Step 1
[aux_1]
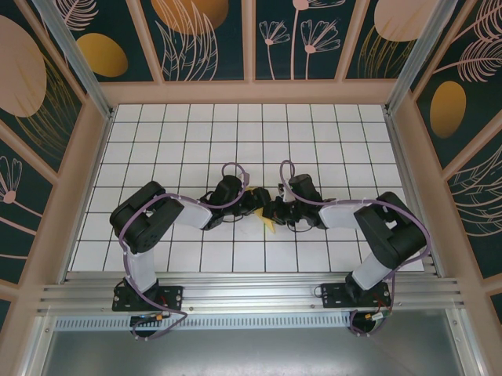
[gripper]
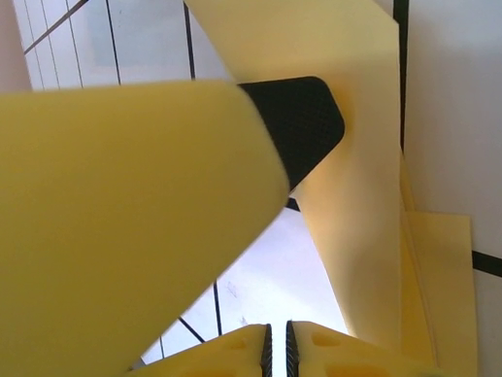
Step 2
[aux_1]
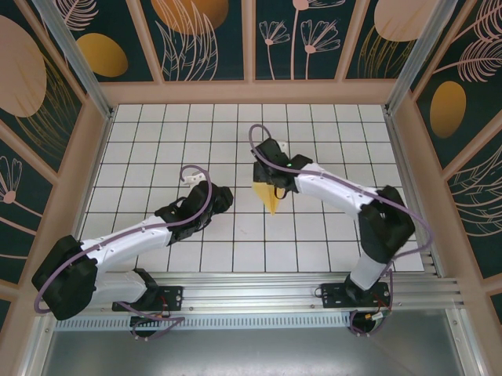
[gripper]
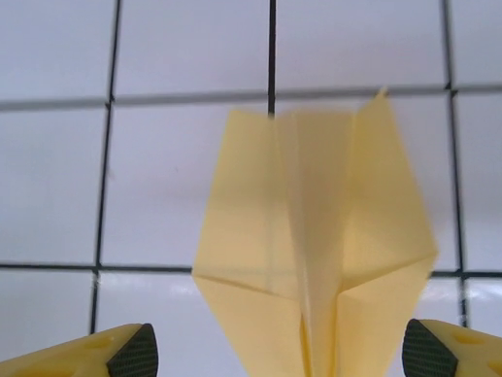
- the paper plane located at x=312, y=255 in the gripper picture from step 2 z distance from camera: 20.4 centimeters
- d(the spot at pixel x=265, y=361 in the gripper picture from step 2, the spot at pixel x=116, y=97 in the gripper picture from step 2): 17.7 centimeters
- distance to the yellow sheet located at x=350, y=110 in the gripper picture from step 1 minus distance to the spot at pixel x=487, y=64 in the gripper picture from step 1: 2.7 centimeters
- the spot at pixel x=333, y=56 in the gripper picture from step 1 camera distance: 9.7 centimeters
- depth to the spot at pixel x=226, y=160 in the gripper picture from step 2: 22.1 centimeters
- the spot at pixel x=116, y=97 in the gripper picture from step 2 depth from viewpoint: 24.1 centimeters
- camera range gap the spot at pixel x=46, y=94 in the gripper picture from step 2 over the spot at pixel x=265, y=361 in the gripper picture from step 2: 5.1 centimeters
